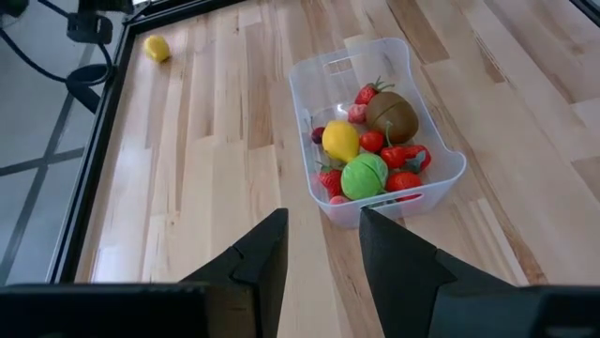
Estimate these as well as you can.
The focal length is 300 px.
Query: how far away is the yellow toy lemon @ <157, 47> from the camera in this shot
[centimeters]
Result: 54.7 cm
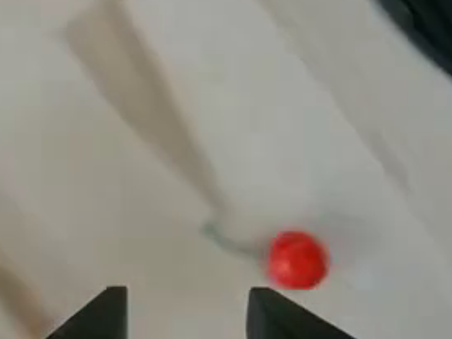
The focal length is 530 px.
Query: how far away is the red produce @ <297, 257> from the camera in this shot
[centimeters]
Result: 22.5 cm
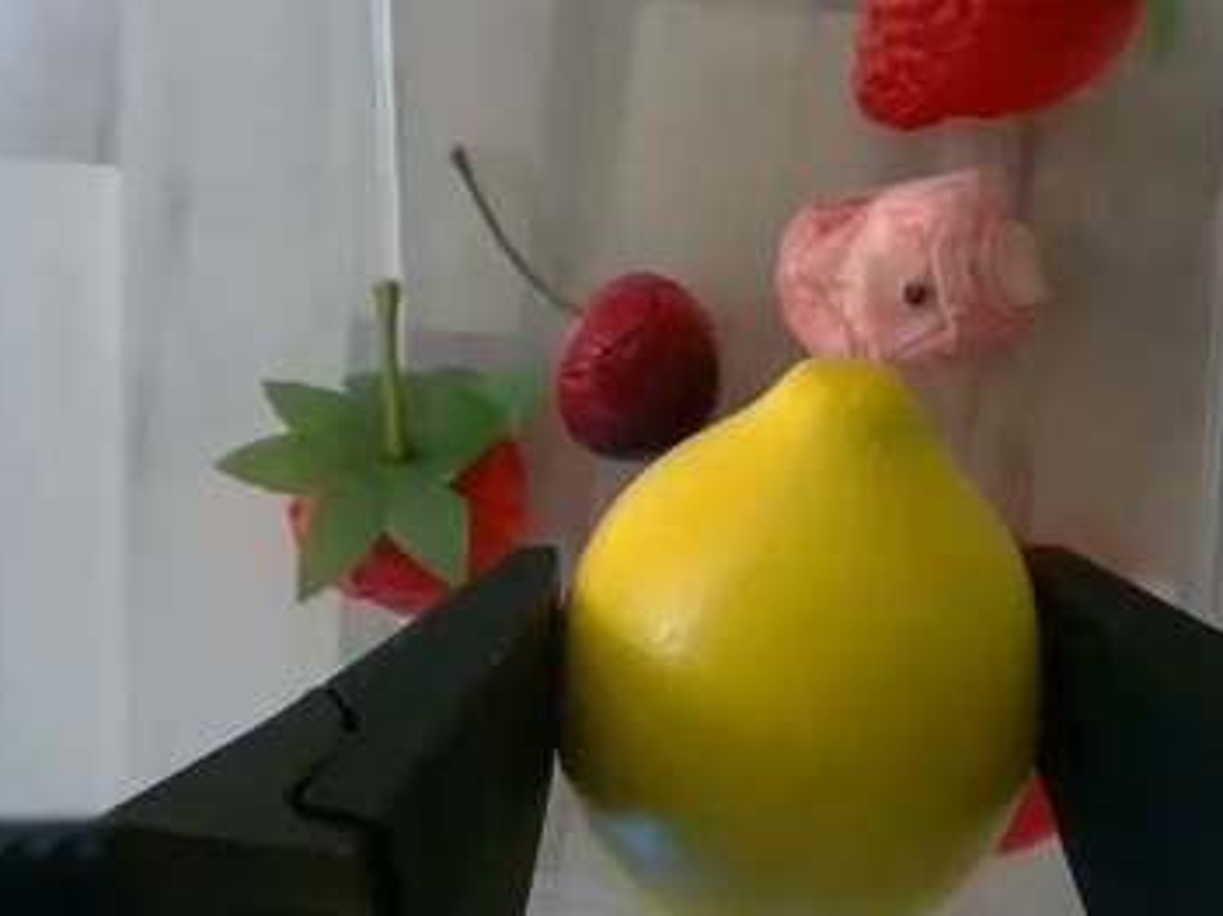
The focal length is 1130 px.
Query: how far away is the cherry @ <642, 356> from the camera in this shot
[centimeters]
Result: 14.1 cm
